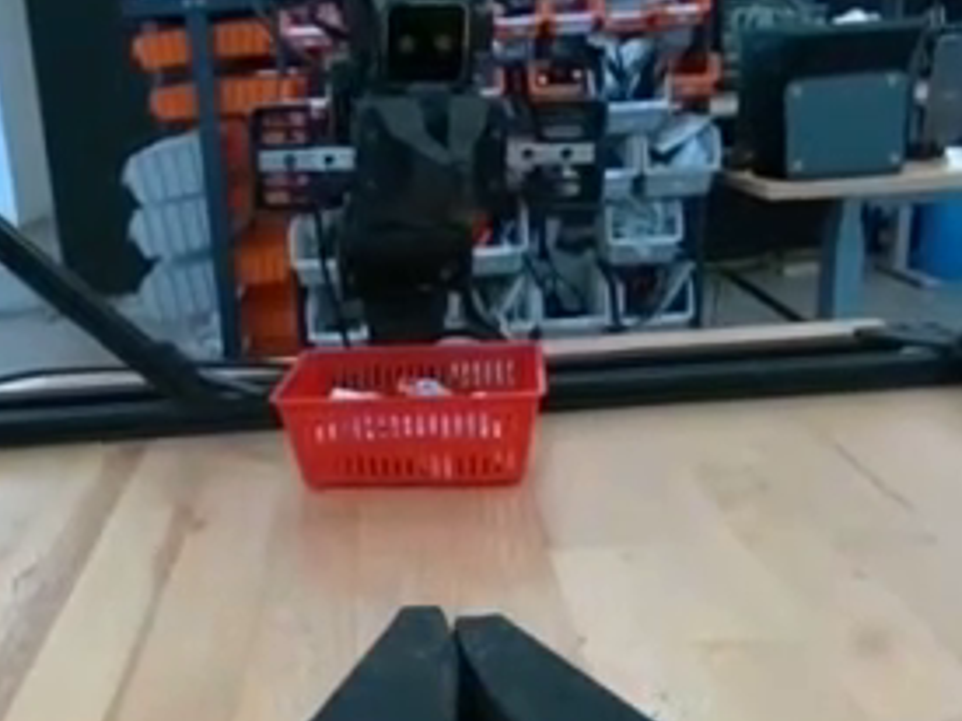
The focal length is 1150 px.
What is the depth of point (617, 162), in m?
1.990
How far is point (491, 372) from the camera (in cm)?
72.1
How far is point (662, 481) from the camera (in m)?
0.655
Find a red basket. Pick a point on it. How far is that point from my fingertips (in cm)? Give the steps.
Where the fingertips would meet: at (445, 655), depth ≈ 10.9 cm
Red basket: at (407, 407), depth ≈ 64.4 cm
Forward = object depth − fingertip depth = 64.4 − 10.9 = 53.5 cm
Right of the fingertips ≈ 3.0 cm
Down from the fingertips ≈ -4.8 cm
Distance = √(forward² + right² + down²) = √(53.5² + 3.0² + (-4.8)²) = 53.8 cm
